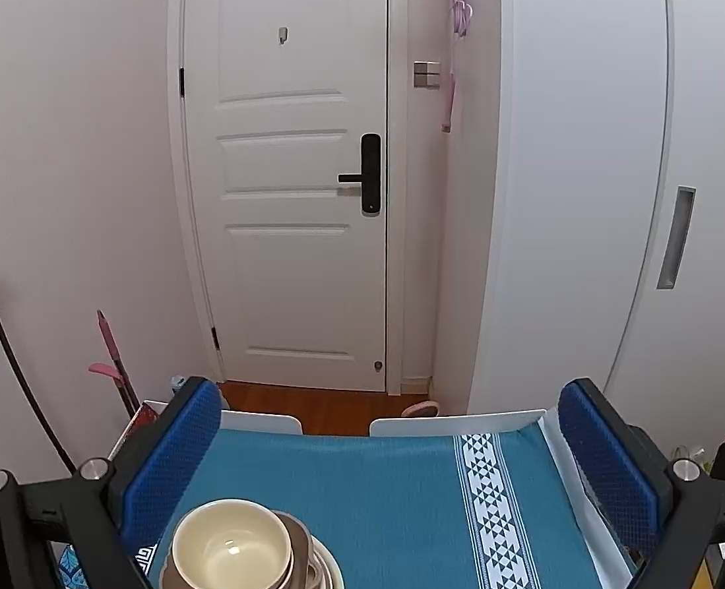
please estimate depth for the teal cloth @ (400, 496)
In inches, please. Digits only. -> 17.9
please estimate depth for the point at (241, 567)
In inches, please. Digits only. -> 12.1
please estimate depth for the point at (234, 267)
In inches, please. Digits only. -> 55.0
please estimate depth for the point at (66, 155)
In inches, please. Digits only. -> 28.9
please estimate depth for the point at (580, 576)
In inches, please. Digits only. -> 12.4
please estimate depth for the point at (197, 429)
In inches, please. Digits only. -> 3.7
